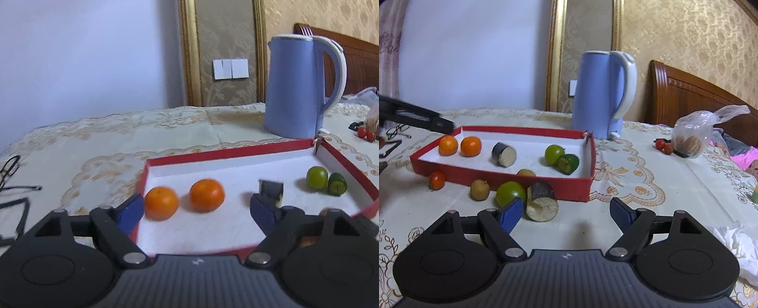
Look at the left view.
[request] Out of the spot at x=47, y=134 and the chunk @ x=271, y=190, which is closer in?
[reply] the chunk @ x=271, y=190
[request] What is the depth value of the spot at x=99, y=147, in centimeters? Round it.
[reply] 48 centimeters
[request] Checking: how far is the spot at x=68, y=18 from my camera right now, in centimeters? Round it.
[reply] 73 centimeters
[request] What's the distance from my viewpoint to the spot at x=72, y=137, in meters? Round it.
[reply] 0.56 meters
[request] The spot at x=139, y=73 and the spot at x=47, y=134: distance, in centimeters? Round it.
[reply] 51 centimeters
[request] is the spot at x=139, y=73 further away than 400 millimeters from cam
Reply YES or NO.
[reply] YES
